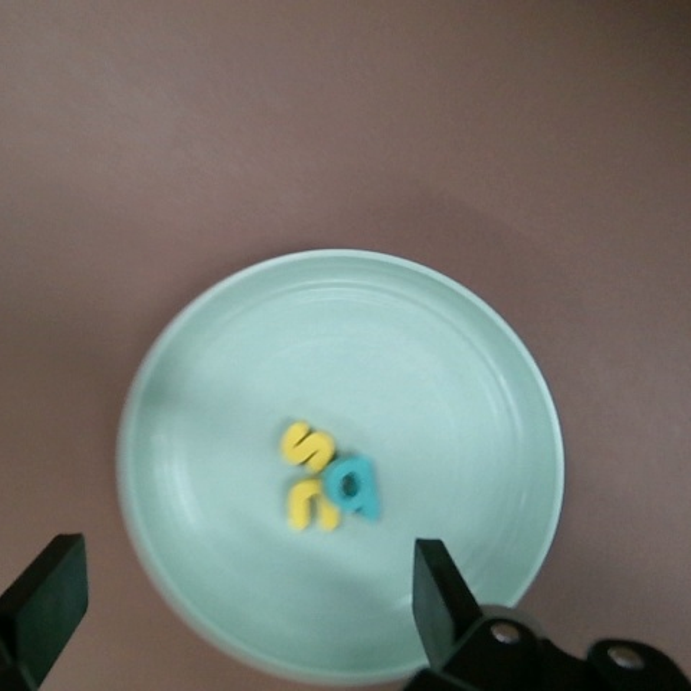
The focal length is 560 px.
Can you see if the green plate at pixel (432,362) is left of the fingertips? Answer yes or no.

no

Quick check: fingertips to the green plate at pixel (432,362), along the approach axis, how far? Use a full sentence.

Looking down the gripper's axis, the fingertips are behind the green plate at pixel (432,362) by 0.097 m.

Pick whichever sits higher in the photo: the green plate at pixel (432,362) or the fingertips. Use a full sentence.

In the photo, the green plate at pixel (432,362) appears higher than the fingertips.

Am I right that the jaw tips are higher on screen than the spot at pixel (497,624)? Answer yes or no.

Yes.

